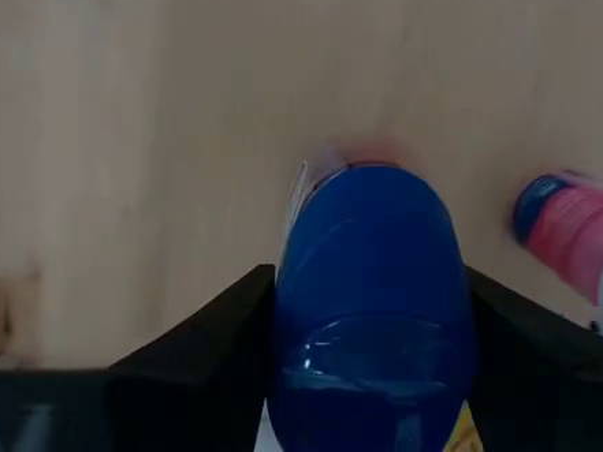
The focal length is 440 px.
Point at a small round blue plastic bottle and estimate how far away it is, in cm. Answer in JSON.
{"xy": [375, 343], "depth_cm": 7.7}
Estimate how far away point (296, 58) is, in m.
0.160
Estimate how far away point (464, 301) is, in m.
0.083
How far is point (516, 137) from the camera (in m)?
0.177
